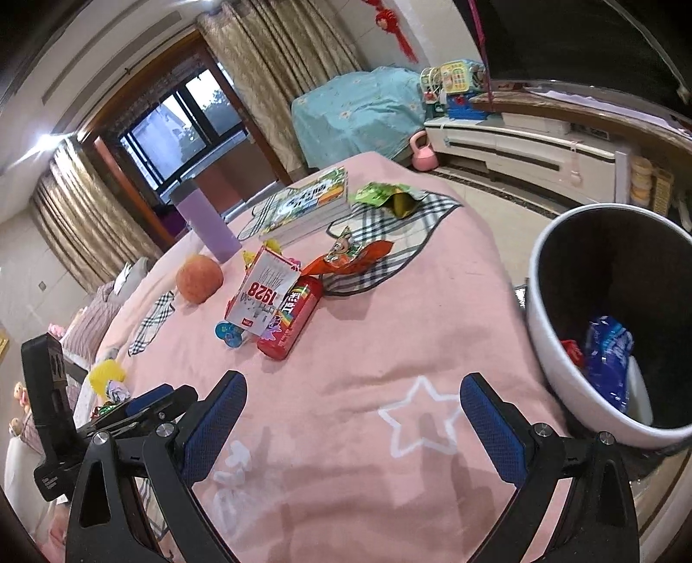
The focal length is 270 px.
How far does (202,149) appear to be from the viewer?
115.39 inches

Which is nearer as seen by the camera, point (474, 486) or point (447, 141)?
point (474, 486)

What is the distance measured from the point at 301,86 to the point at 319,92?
338 mm

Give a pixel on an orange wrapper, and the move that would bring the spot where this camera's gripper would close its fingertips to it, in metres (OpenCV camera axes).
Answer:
[350, 256], offset (-0.002, -0.077, 0.128)

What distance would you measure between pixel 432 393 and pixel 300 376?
0.375 ft

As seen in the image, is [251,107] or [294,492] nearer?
[294,492]

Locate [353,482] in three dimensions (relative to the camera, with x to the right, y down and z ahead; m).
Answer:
(0.001, 0.114, 0.138)

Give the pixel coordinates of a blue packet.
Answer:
(608, 355)

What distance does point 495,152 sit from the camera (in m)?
0.977

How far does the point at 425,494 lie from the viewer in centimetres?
11.5

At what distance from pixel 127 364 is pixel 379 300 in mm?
596

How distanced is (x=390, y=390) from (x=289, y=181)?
248.4cm

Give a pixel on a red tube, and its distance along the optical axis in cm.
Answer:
(292, 323), 24.4 cm

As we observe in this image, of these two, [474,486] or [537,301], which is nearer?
[474,486]

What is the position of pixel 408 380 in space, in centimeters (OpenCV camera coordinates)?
(3.8, 5.7, 17.4)

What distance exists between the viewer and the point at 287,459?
6.58 inches

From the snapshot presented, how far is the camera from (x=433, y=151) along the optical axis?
1.437m

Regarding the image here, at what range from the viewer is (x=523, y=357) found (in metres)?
0.134

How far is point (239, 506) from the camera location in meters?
0.147

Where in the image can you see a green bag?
(389, 197)

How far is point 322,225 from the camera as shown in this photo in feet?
1.291
